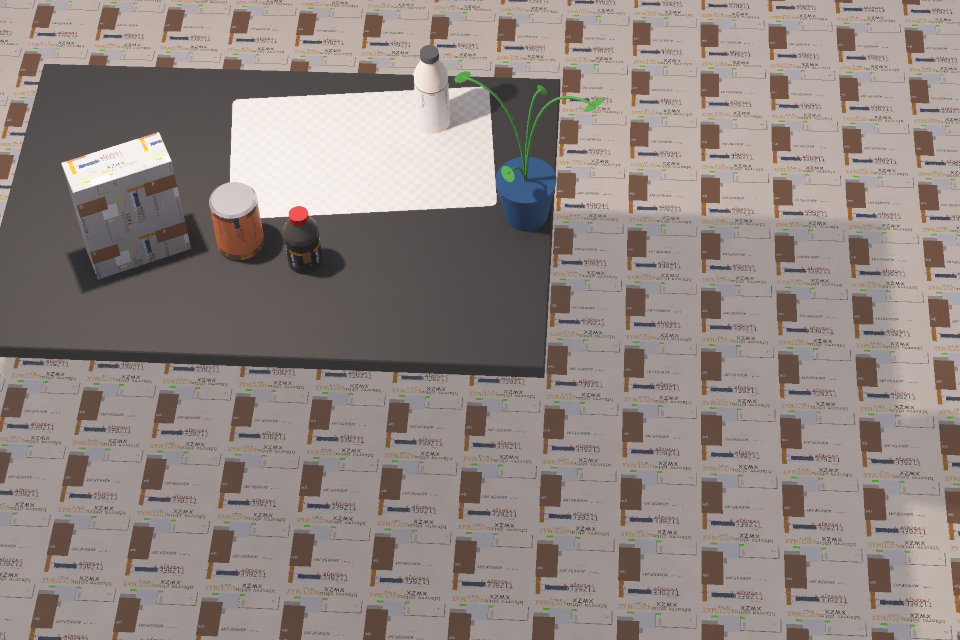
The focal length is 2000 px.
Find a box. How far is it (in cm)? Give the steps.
Pixel: (127, 205)
Edges: (78, 221), (177, 190)
Span in the image = √((177 - 78)² + (221 - 190)²) = 104 px
True span ≈ 15.6 cm
Depth = focal length × true span / span in the image = 2000 × 15.6 / 104 = 300.0 cm
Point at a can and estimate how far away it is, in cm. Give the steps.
Pixel: (236, 220)
Edges: (229, 182), (244, 259)
Span in the image = √((244 - 229)² + (259 - 182)²) = 78 px
True span ≈ 12.6 cm
Depth = focal length × true span / span in the image = 2000 × 12.6 / 78 = 323.1 cm
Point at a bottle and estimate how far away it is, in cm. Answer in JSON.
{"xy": [302, 241], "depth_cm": 306.1}
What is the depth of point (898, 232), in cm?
420.0
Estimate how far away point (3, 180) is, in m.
4.348
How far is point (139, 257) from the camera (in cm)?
312.8
